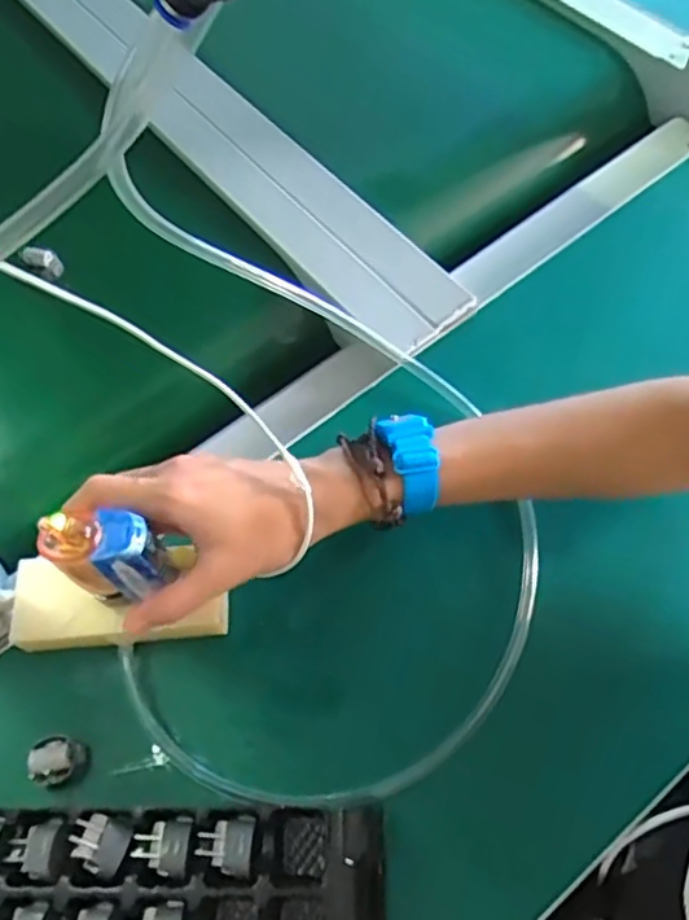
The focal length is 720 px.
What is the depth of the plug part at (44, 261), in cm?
55.6
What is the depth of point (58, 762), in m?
0.376
